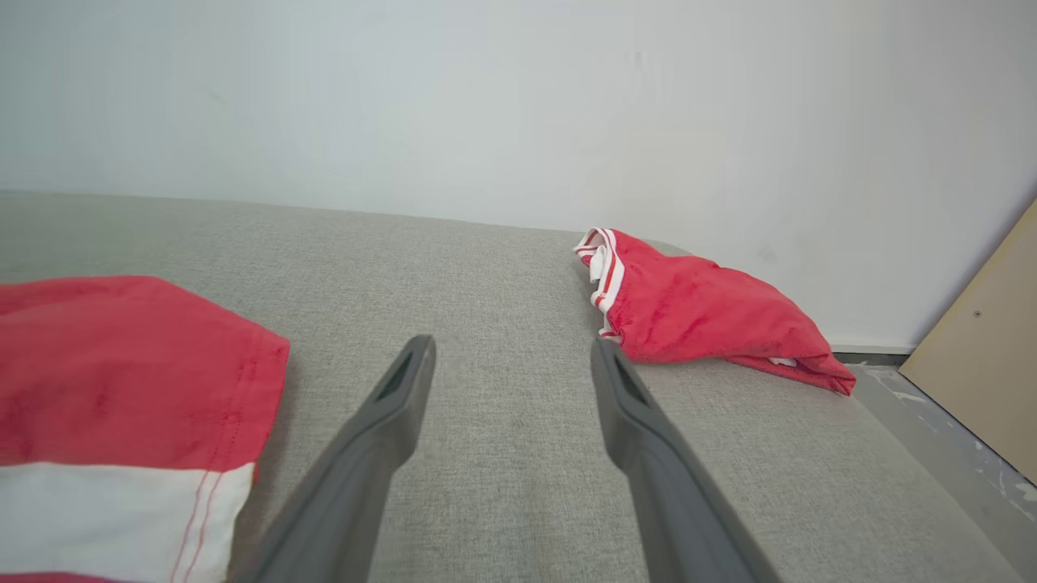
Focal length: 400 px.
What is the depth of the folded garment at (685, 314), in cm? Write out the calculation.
Real span ≈ 19.3 cm
Endpoints: (598, 286), (844, 366)
Apparent span = √((844 - 598)² + (366 - 286)²) = 259 px
Distance = focal length · real span / apparent span = 400 · 19.3 / 259 = 29.8 cm
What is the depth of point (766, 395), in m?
0.269
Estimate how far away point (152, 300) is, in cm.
18.2
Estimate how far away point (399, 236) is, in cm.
36.8
